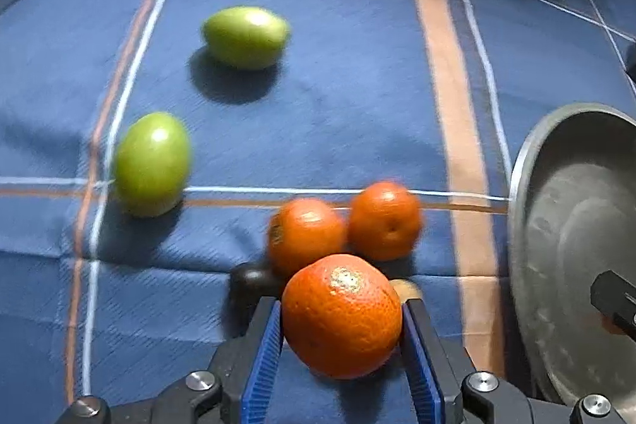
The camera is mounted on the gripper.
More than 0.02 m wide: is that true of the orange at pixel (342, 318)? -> yes
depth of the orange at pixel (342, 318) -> 102 mm
